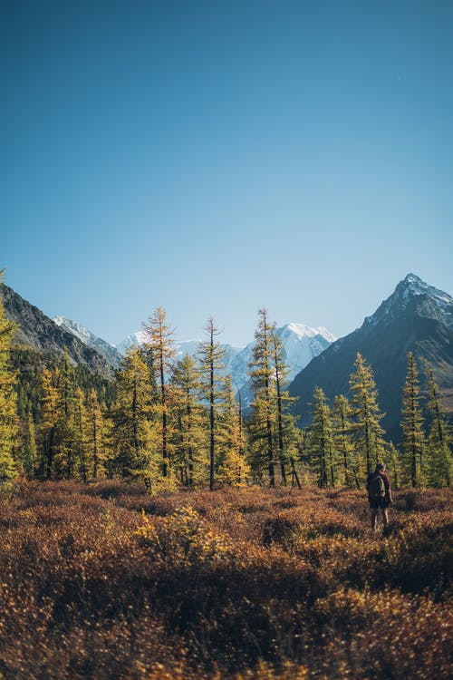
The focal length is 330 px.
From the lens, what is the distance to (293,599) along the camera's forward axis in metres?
4.37

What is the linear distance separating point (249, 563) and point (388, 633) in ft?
6.71

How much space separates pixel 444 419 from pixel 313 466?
14331mm

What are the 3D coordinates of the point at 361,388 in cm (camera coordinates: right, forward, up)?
(1155, 2855, -416)

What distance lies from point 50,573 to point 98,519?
3.47 metres

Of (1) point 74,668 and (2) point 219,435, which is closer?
(1) point 74,668

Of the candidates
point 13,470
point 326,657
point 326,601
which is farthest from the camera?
point 13,470

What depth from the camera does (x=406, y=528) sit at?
26.6 feet

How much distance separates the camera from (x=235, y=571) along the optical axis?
4895mm

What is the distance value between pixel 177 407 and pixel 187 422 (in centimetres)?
443

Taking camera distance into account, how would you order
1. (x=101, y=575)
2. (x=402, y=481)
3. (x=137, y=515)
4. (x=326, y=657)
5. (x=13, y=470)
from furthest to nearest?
(x=402, y=481), (x=13, y=470), (x=137, y=515), (x=101, y=575), (x=326, y=657)

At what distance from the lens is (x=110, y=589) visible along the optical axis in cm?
473

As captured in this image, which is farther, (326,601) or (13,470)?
(13,470)

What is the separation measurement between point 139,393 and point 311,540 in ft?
47.1

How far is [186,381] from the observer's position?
88.5ft

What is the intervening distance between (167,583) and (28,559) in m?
3.15

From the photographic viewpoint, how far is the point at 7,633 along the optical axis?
4094mm

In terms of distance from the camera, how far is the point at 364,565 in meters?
5.51

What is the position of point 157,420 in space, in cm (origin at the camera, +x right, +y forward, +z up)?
(-436, 2092, -504)

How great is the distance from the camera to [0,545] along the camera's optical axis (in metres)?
6.92

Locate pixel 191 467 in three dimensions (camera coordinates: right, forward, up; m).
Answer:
(-2.99, 28.53, -10.92)

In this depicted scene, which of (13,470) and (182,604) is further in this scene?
(13,470)

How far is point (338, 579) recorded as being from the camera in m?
4.88
